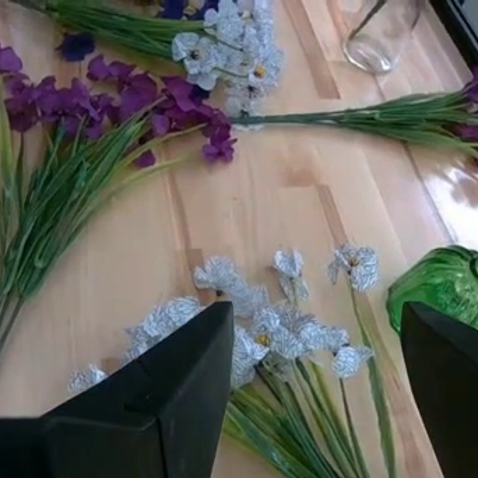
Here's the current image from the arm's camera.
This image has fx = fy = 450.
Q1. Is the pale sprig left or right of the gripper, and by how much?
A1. Left: 2.3 cm

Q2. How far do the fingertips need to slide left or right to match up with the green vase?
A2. Right: 9.3 cm

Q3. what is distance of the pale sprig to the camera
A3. Approx. 23.2 cm

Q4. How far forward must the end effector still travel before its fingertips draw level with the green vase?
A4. Approx. 15.2 cm

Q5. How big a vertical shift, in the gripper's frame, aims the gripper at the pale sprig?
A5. Down: 6.8 cm

